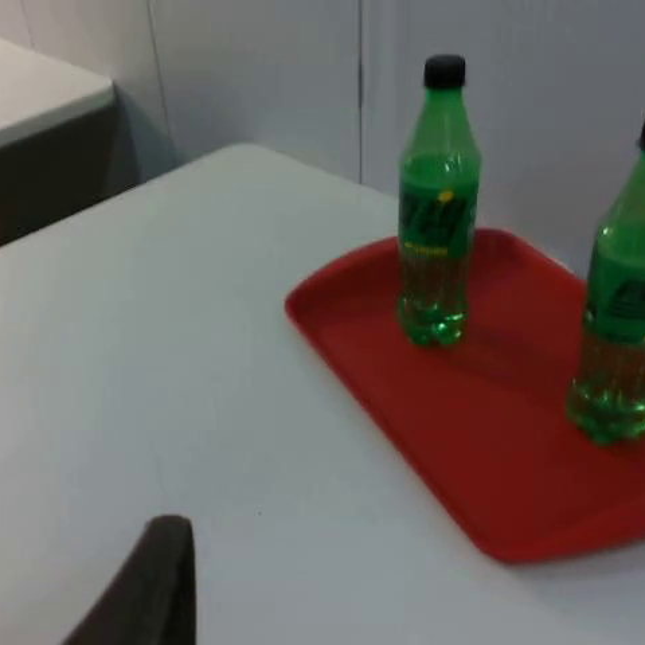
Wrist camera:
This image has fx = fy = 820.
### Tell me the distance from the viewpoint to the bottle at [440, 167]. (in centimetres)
62.5

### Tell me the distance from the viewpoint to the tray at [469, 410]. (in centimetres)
65.6

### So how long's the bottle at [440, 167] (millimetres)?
241

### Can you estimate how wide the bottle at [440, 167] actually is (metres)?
0.057

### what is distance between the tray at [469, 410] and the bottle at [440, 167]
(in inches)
7.6

